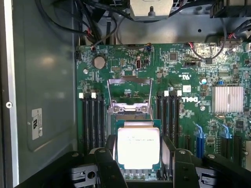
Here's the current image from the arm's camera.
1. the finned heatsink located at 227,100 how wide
46 mm
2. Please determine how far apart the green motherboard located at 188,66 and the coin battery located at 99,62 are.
146 mm
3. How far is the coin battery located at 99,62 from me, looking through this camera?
253 mm
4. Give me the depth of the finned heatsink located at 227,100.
239 mm
